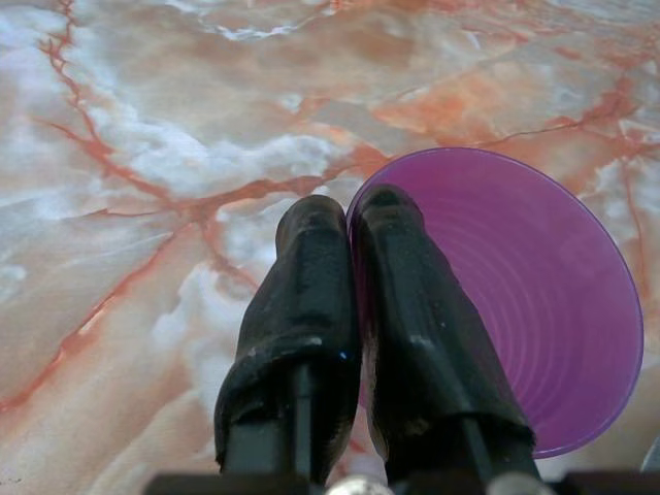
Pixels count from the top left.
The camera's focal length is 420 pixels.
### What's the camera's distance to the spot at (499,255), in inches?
The depth of the spot at (499,255) is 5.4 inches.

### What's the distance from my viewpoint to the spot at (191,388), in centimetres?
The spot at (191,388) lies at roughly 17.2 centimetres from the camera.

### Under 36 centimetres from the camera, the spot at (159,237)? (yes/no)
Yes

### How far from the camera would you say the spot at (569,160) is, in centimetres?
From the viewpoint of this photo, the spot at (569,160) is 30.2 centimetres away.

